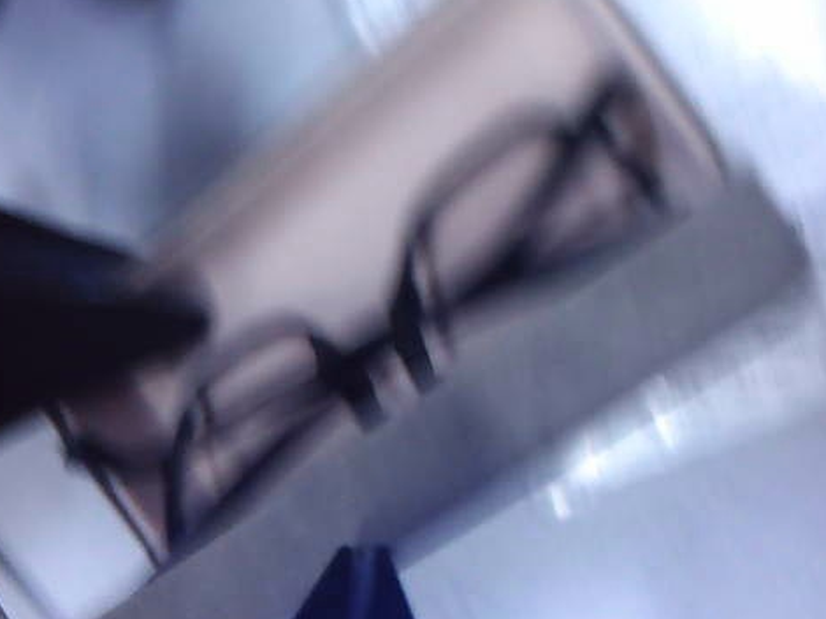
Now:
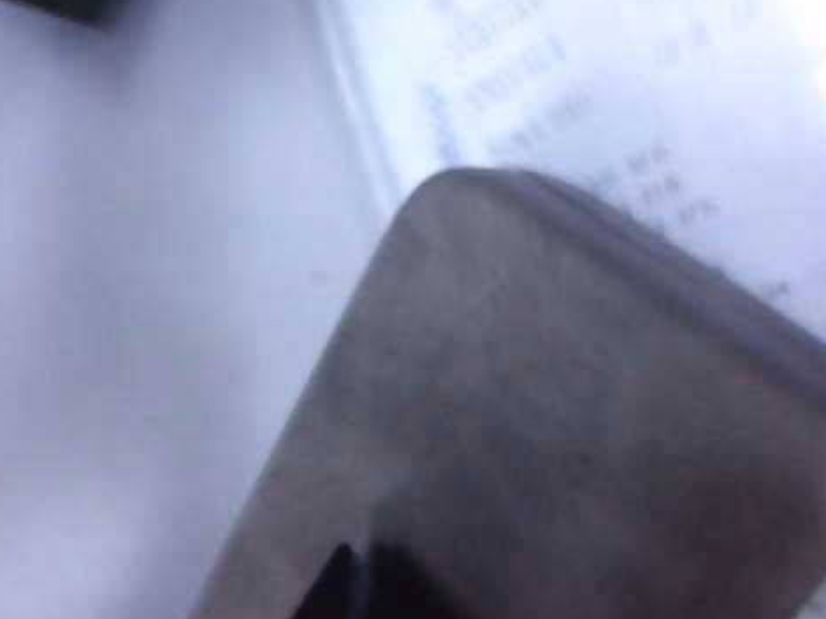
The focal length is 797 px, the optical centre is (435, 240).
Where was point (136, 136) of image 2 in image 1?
[175, 63]
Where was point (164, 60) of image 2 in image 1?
[194, 2]
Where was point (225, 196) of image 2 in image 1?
[250, 95]
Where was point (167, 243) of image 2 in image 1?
[206, 140]
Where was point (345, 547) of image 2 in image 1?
on the gripper
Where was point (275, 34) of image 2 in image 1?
out of view
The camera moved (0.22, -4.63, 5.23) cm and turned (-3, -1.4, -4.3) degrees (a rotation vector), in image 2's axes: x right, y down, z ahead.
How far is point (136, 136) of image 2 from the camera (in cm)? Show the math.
Same point in image 1: (175, 63)
Lens distortion: small
With the camera's turn undone = (175, 63) rotated by (3, 1.4, 4.3) degrees = (209, 2)
Disparity in y = 2 - 136 = -134 px
Pixels from centre = 2 - 240 = -238 px
Depth = (focal length * move down - pixels from centre * move ahead) / disparity = (797 * (-4.63) - (-238) * 5.23) / (-134) = (-3690.11 - (-1244.74)) / (-134) = -2445.37 / (-134) = 18.2 cm
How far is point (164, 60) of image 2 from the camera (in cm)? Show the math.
Same point in image 1: (194, 2)
Lens distortion: small
With the camera's turn undone = (194, 2) rotated by (3, 1.4, 4.3) degrees = (231, -59)
Disparity in y = -59 - 60 = -119 px
Pixels from centre = -59 - 240 = -299 px
Depth = (focal length * move down - pixels from centre * move ahead) / disparity = (797 * (-4.63) - (-299) * 5.23) / (-119) = (-3690.11 - (-1563.77)) / (-119) = -2126.34 / (-119) = 17.9 cm
